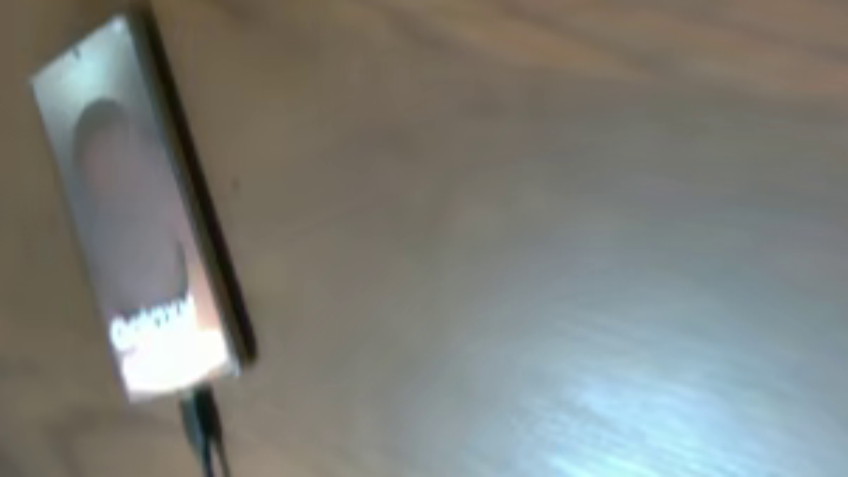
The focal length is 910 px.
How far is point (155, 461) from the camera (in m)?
0.426
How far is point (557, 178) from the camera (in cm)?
31.7
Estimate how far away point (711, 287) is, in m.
0.296
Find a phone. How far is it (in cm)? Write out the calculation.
Position in the image: (108, 99)
Edges: (87, 38), (196, 389)
Size in the image = √((196 − 87)² + (389 − 38)²) = 368 px
True size ≈ 16.3 cm
Depth = focal length × true size ÷ size in the image = 910 × 16.3 ÷ 368 = 40.3 cm
